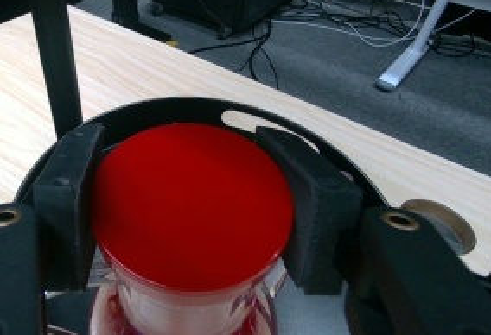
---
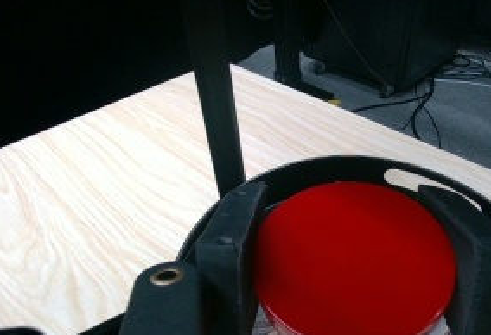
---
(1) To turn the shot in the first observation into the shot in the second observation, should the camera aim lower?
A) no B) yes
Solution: A
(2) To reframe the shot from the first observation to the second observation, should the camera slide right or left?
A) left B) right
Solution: A
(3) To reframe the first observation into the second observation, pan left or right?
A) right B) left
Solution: B
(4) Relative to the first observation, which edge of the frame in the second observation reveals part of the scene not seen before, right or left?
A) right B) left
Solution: B
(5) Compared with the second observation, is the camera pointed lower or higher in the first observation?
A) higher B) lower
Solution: B
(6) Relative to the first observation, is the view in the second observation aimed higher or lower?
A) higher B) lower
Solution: A
